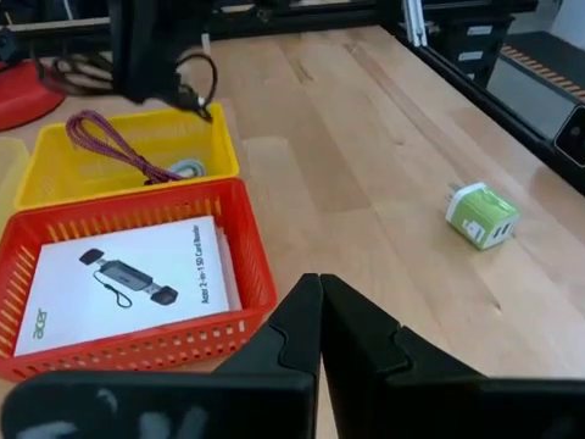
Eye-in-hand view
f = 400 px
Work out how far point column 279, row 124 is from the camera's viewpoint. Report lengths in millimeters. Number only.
438
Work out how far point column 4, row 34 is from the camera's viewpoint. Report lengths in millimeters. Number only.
486
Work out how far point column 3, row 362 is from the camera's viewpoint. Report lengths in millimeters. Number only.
170
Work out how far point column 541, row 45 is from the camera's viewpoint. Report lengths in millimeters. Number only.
2838
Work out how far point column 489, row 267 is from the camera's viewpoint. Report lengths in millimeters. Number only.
290
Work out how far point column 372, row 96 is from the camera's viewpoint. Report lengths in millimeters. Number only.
489
